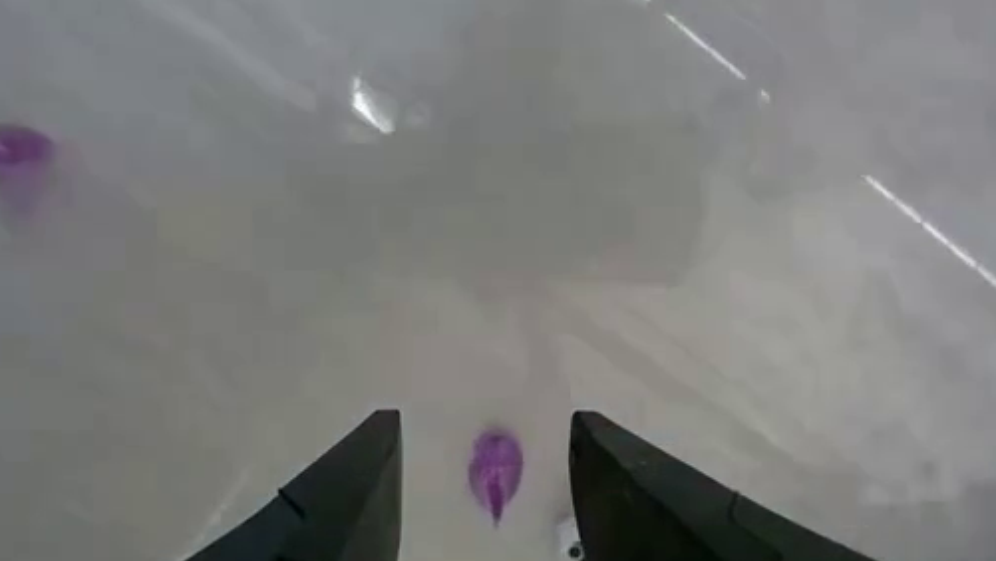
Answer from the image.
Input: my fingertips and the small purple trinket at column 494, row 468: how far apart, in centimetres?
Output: 7.3
